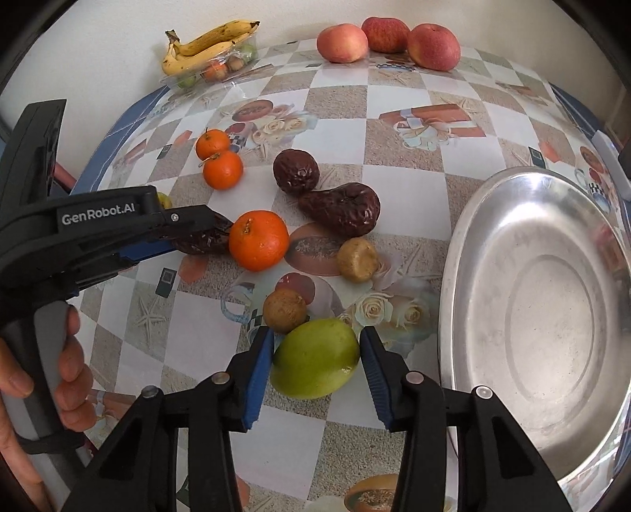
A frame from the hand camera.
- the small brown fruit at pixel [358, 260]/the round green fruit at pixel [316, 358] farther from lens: small brown fruit
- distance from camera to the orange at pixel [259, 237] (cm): 14.0
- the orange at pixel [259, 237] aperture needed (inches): 1.5
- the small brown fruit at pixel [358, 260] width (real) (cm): 2.4
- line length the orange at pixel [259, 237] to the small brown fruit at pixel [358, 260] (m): 0.059
